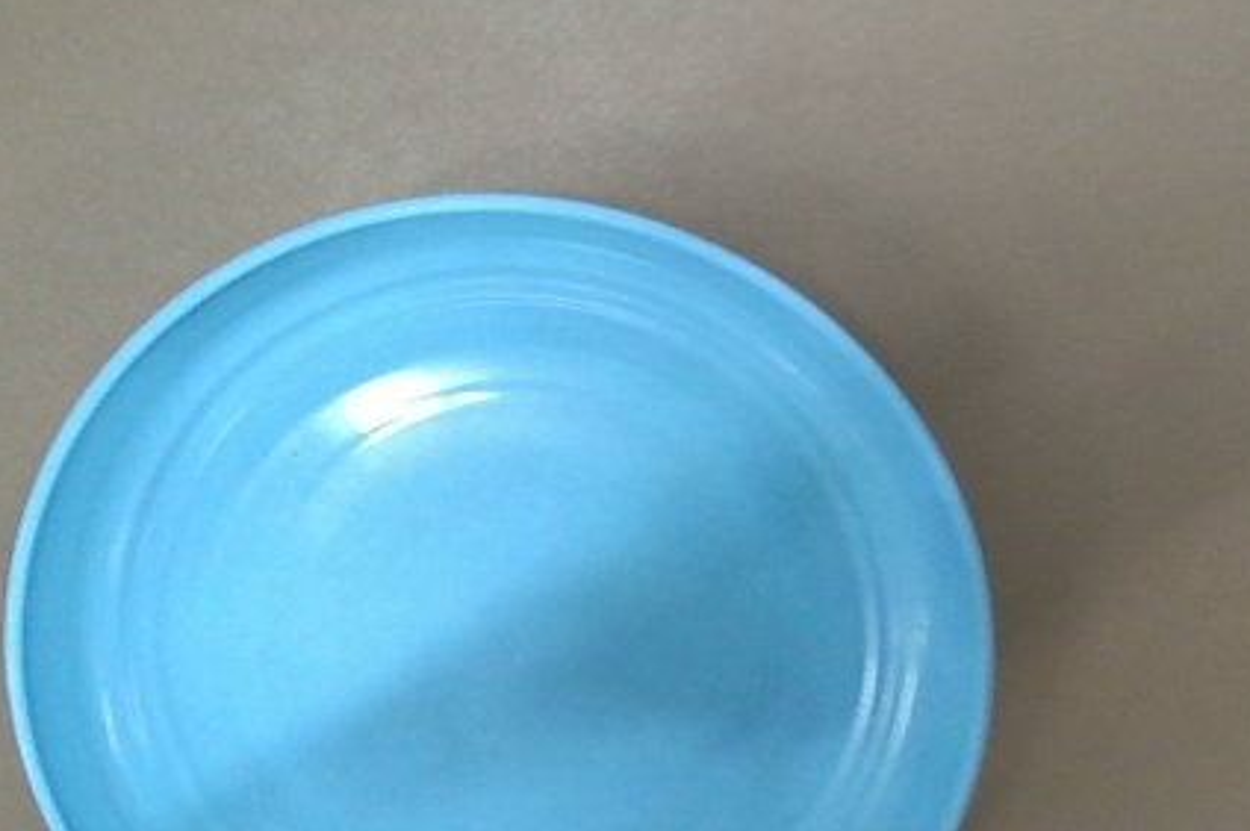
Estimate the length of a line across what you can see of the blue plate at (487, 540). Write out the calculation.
Physical size ≈ 19.2 cm
Edges: (10, 667), (976, 554)
Size in the image = √((976 − 10)² + (667 − 554)²) = 973 px
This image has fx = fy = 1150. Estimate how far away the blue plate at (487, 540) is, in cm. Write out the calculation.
Distance from the camera = focal length × physical size / size in the image = 1150 × 19.2 / 973 = 22.7 cm
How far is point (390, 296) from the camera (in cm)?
22.3
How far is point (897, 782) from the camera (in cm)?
24.9
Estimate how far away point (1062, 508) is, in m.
0.253
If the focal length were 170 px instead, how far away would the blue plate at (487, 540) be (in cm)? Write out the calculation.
Distance from the camera = focal length × physical size / size in the image = 170 × 19.2 / 973 = 3.4 cm
